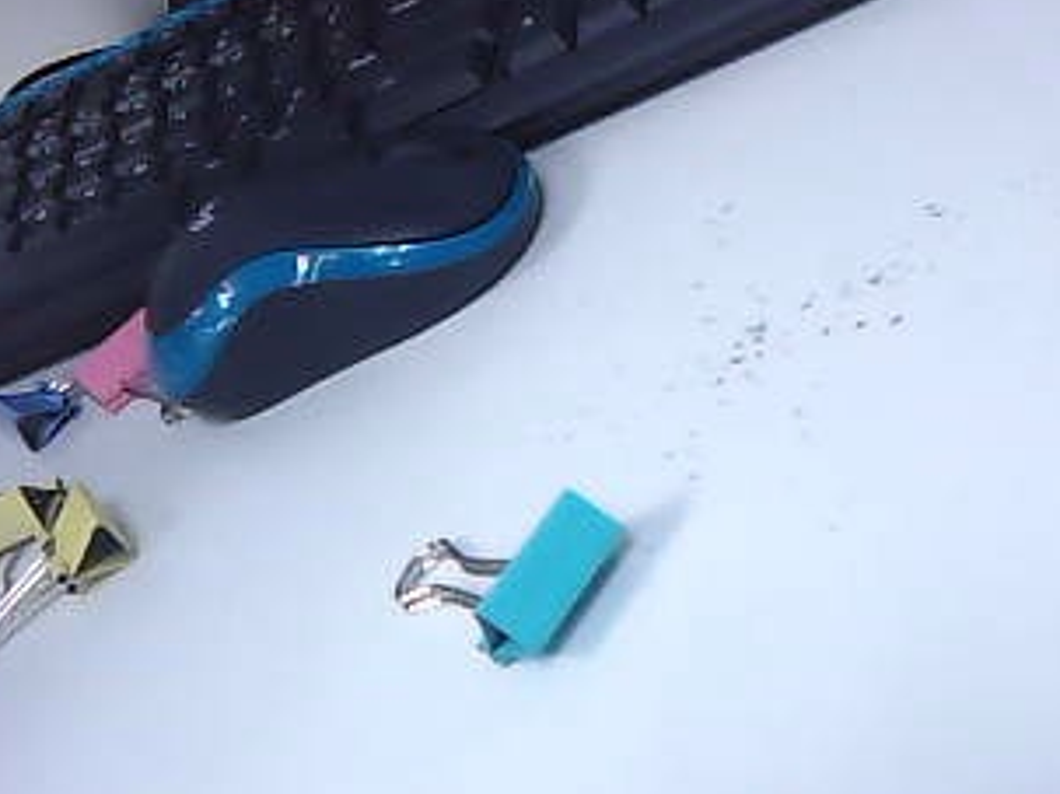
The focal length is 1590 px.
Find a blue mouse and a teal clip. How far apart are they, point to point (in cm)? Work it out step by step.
Blue mouse: pixel (302, 267), depth ≈ 33.9 cm
Teal clip: pixel (543, 582), depth ≈ 24.4 cm
Difference across the image ≈ 8.4 cm
Depth difference = 33.9 - 24.4 = 9.5 cm
Total distance = sqrt(difference across the image^2 + depth difference^2) = sqrt(8.4^2 + 9.5^2) = 12.7 cm
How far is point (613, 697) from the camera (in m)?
0.235
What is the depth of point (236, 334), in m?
0.345
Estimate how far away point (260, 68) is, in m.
0.452
